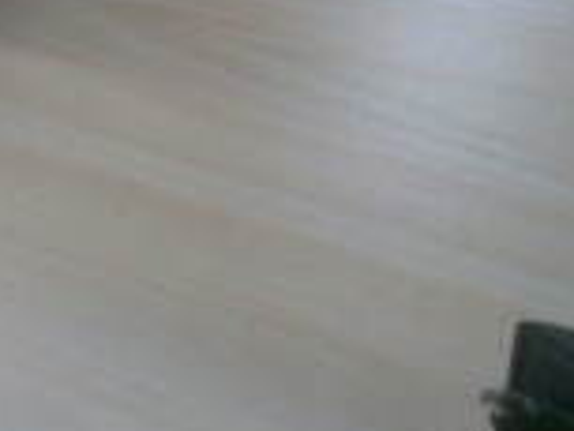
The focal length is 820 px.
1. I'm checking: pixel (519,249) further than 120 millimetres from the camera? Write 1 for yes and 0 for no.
1
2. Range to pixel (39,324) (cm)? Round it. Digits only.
16
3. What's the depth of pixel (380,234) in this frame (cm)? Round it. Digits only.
19
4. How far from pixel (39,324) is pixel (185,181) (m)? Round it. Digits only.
0.05
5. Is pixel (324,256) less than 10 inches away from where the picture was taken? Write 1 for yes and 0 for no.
1
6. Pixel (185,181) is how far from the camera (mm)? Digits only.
193
